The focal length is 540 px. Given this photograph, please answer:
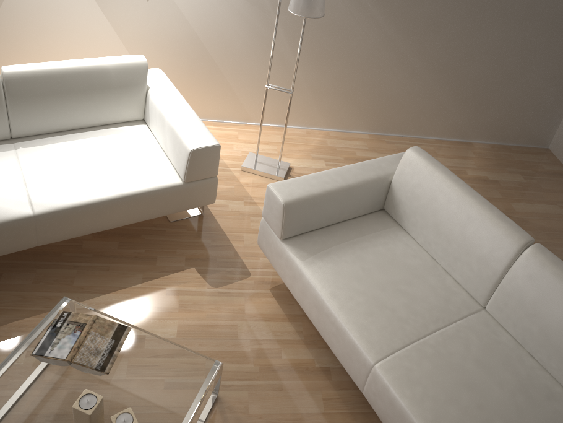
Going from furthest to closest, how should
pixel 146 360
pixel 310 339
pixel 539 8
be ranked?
pixel 539 8, pixel 310 339, pixel 146 360

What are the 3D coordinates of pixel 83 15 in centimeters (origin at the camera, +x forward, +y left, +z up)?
(333, 126, 124)

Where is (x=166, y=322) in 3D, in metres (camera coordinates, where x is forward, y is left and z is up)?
(2.57, 0.52, -0.50)

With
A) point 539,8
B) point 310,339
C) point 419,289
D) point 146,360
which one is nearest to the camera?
point 146,360

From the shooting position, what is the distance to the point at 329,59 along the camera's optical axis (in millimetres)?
3685

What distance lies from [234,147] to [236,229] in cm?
82

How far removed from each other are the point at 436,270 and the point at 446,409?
26.4 inches

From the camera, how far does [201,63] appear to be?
3624 mm

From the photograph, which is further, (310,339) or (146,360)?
(310,339)

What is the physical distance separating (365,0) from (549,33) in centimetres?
139

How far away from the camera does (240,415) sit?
2.30m

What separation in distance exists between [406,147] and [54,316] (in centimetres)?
275

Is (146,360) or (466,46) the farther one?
(466,46)

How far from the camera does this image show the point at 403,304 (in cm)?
231

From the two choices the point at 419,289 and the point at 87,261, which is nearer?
the point at 419,289

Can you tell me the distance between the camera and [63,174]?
8.58 ft

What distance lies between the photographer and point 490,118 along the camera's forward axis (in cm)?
413

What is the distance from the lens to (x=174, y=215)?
310cm

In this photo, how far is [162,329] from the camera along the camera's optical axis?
254 centimetres

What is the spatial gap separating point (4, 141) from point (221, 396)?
1.65 metres

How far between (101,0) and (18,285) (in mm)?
1788

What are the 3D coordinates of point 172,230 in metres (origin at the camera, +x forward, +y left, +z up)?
(3.02, 0.60, -0.10)

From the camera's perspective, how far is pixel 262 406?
234 centimetres
